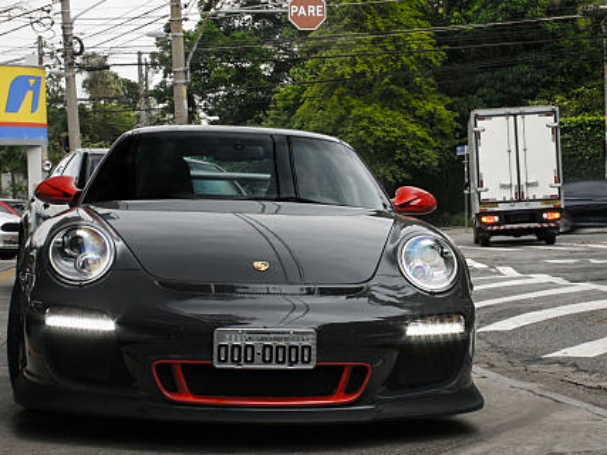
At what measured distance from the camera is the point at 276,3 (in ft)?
185

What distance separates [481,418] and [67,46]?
32672 mm

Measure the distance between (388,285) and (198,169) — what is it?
149 cm

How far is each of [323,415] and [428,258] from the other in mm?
869

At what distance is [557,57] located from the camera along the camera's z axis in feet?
152

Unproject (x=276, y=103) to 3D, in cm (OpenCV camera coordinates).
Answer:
(-132, -608, 5305)

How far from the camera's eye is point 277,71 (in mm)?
56419

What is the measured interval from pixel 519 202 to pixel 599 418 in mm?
19379

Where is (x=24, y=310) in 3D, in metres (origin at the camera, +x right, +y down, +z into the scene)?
(-1.12, 0.33, 4.43)

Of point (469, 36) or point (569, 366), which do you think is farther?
point (469, 36)

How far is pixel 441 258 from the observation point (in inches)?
185

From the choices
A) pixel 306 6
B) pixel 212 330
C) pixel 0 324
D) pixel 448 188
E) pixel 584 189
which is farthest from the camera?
pixel 448 188

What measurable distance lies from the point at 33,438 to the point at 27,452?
0.76 ft

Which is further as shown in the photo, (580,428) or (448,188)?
(448,188)

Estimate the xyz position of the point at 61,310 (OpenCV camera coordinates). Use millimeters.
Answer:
(-935, 322, 4267)

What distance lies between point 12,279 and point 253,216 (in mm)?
9982

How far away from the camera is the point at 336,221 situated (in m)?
4.97

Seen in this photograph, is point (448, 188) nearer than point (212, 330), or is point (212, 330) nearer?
point (212, 330)

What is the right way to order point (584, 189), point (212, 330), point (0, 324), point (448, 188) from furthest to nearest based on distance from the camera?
1. point (448, 188)
2. point (584, 189)
3. point (0, 324)
4. point (212, 330)

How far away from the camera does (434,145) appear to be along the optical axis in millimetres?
43791

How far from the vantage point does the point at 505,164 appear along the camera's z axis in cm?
2421

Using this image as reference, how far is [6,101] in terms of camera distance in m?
38.8

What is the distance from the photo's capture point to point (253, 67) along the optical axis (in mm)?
55696
